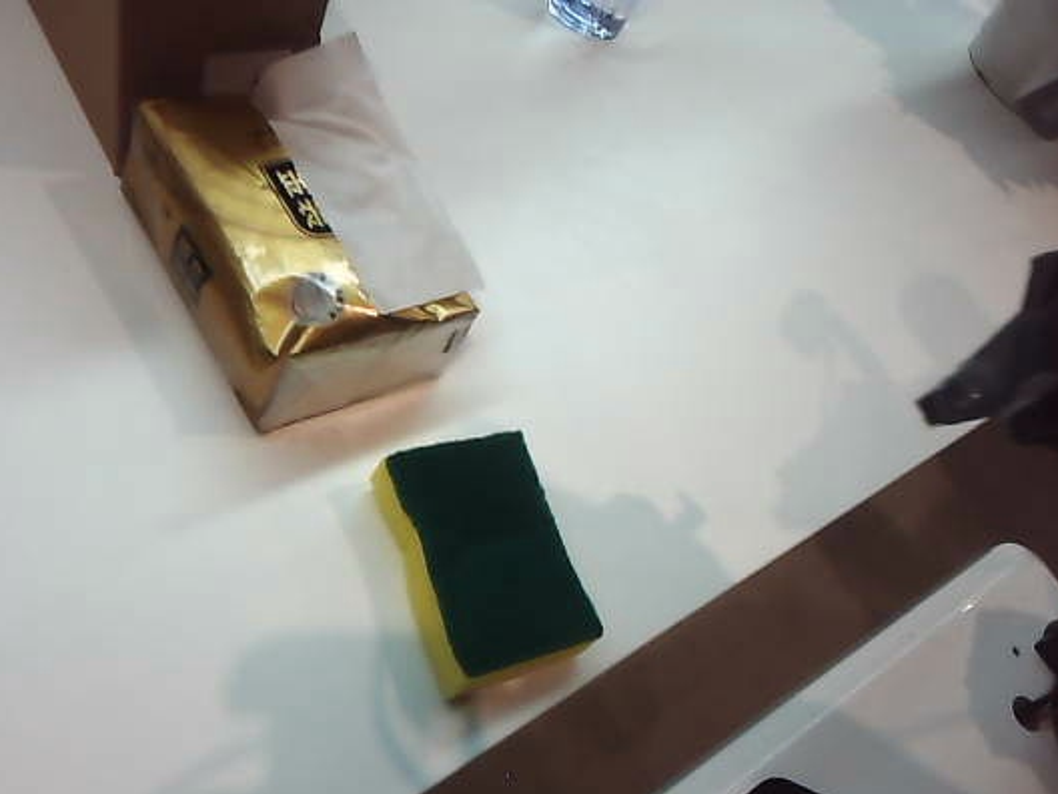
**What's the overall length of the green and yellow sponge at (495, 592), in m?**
About 0.104 m.

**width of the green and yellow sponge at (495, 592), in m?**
Around 0.070 m, I'd say.

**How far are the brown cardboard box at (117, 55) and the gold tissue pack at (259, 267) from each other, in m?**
That's roughly 0.104 m.

